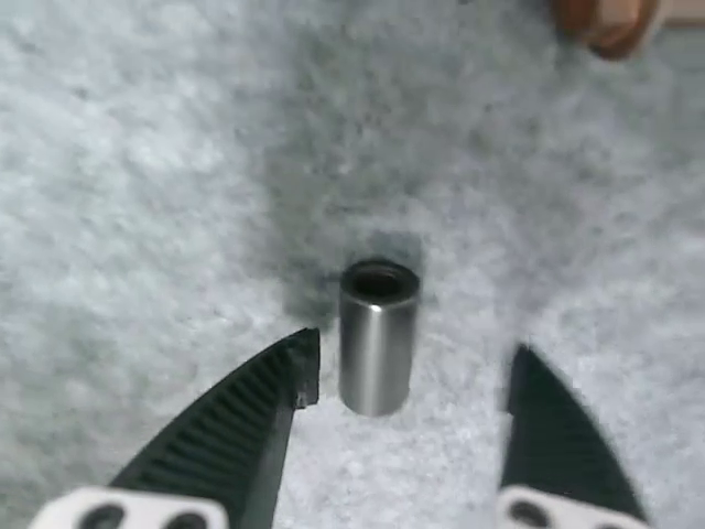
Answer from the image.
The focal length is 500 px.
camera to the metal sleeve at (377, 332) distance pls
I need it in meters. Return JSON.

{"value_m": 0.108}

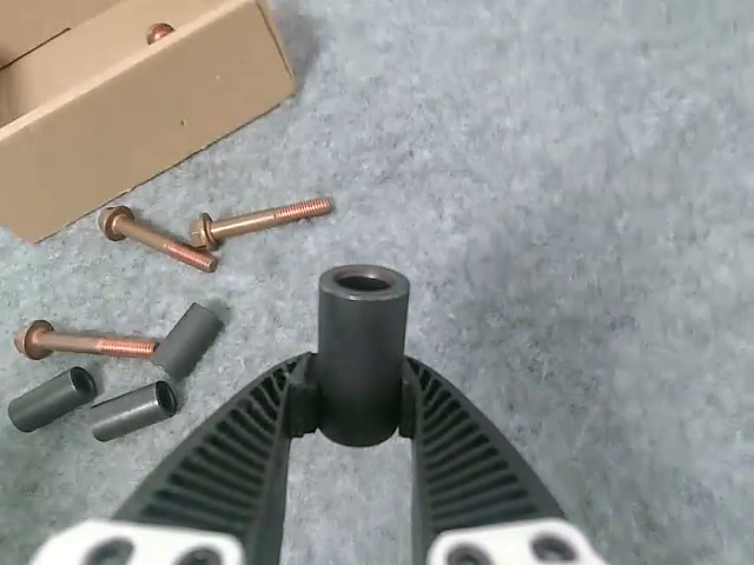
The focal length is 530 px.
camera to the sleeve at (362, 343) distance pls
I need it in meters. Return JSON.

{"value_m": 0.115}

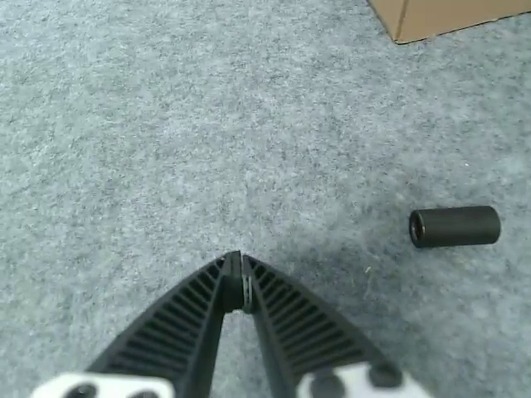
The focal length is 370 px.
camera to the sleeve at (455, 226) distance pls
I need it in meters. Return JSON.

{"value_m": 0.168}

